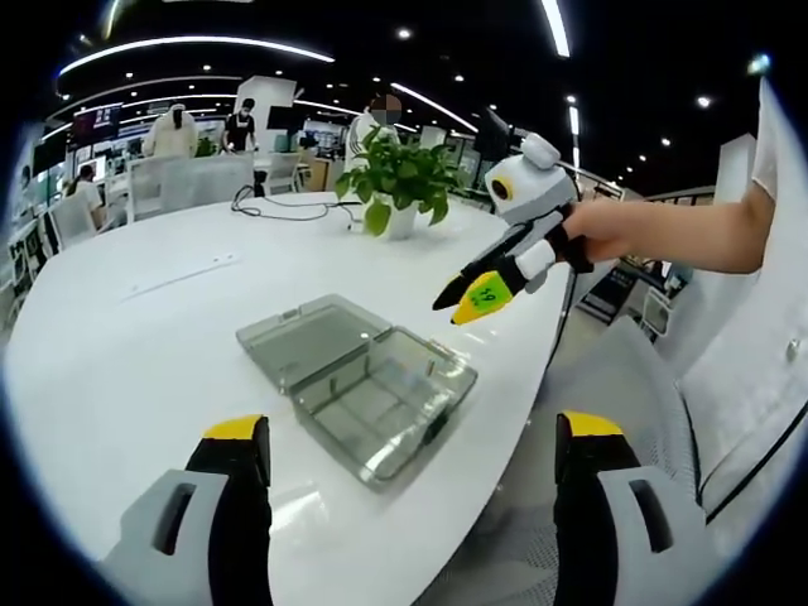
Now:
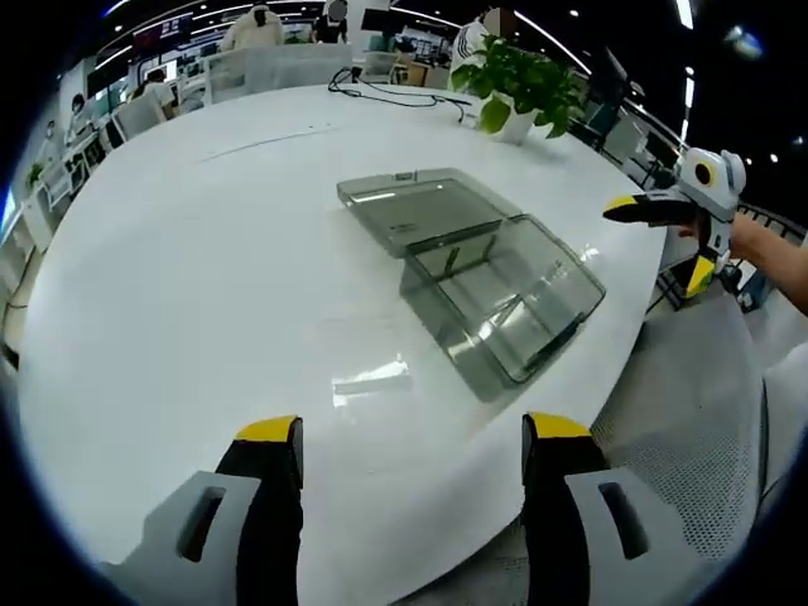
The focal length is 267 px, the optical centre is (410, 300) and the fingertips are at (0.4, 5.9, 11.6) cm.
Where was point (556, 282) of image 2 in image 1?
[433, 378]
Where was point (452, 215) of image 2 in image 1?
[331, 343]
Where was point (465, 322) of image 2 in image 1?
[343, 443]
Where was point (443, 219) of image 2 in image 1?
[323, 350]
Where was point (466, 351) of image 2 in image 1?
[347, 462]
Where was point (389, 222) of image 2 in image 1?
[279, 364]
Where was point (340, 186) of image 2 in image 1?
[238, 333]
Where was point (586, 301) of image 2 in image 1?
[459, 387]
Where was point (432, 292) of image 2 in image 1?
[315, 423]
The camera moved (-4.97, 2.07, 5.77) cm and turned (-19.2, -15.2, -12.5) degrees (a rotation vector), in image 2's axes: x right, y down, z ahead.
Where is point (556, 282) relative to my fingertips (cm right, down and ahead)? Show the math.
In image 1: (433, 378)
Lens distortion: too large to triangulate
Depth ≈ 24.5 cm
Right of the camera ≈ 15.0 cm
Down from the camera ≈ -1.9 cm
From the fingertips = (right, down, depth) - fingertips = (15.0, -1.9, 24.5) - (0.4, 5.9, 11.6) = (14.6, -7.8, 12.9) cm
Is that point where the fingertips would close? no
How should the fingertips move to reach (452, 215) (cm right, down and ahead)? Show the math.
In image 1: (331, 343)
Lens distortion: too large to triangulate
Depth ≈ 24.9 cm
Right of the camera ≈ 4.1 cm
Down from the camera ≈ -8.4 cm
From the fingertips = (right, down, depth) - fingertips = (4.1, -8.4, 24.9) - (0.4, 5.9, 11.6) = (3.7, -14.3, 13.3) cm
Is that point where the fingertips would close? no
